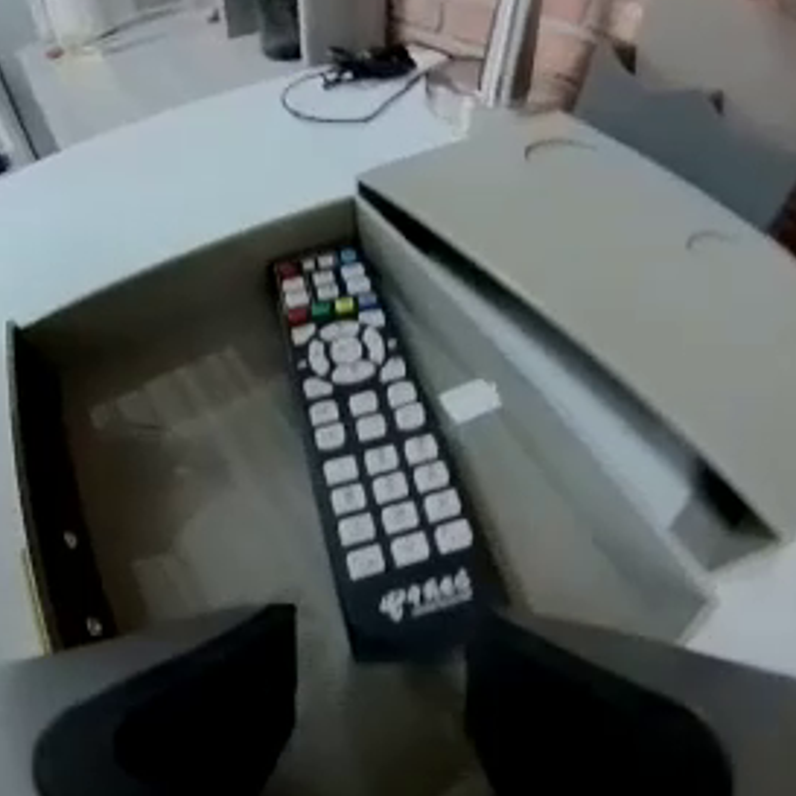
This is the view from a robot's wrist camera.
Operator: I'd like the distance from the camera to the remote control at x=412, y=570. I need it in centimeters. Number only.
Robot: 13.6
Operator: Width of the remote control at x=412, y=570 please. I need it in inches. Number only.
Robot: 1.9
